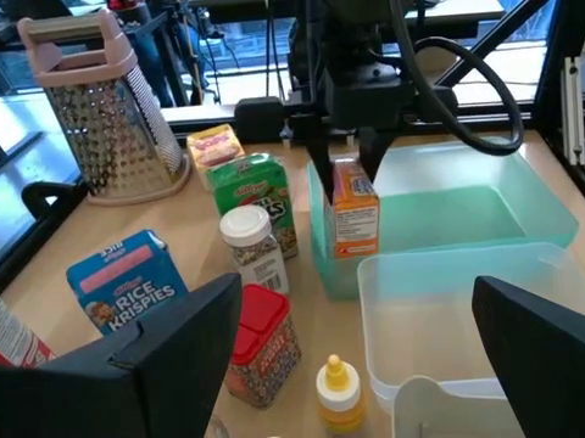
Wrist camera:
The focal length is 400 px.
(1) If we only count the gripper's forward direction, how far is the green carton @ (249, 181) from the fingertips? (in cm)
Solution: About 28.9 cm.
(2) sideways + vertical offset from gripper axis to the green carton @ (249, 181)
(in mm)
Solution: To center the green carton @ (249, 181) on the tool axis, the gripper moves 81 mm to the left and 40 mm down.
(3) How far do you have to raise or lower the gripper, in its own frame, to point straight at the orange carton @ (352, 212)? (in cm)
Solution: The TCP, moving up or down in the gripper's frame to center on the orange carton @ (352, 212), needs to go 5.2 cm down.
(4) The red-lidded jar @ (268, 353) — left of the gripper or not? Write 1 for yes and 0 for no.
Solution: 1
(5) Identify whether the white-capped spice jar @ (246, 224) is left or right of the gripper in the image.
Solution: I'd say left.
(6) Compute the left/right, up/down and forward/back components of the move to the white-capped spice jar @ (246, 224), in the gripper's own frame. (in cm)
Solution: It's 7.7 cm to the left, 6.8 cm down and 24.1 cm forward.
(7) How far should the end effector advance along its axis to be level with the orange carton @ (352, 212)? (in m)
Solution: Still 0.228 m.
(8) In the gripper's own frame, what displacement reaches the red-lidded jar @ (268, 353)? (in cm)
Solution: The TCP reaches the red-lidded jar @ (268, 353) after a tool-frame translation of 5.1 cm to the left, 14.8 cm down and 16.1 cm forward.
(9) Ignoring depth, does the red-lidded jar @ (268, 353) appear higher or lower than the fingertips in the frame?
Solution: The red-lidded jar @ (268, 353) is lower in the frame.
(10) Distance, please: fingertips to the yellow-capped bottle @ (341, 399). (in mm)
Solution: Something like 158 mm.
